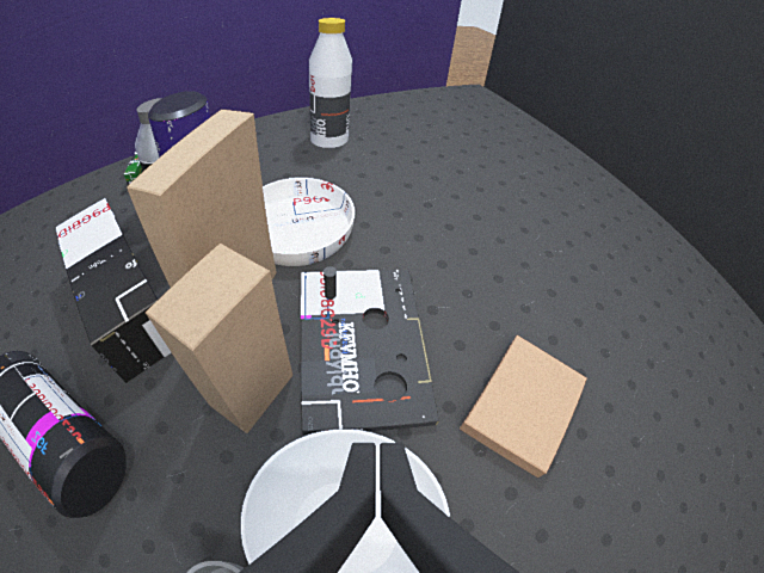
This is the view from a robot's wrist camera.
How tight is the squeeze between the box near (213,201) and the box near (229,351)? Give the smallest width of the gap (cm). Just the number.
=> 1.8
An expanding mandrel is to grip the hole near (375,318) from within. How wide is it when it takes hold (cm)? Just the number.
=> 2.1
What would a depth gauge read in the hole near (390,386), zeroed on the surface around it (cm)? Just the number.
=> 0.6
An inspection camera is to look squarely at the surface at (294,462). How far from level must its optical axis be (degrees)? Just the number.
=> 35
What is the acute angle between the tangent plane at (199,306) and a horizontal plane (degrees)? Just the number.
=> 0
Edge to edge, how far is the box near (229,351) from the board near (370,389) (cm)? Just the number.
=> 0.6
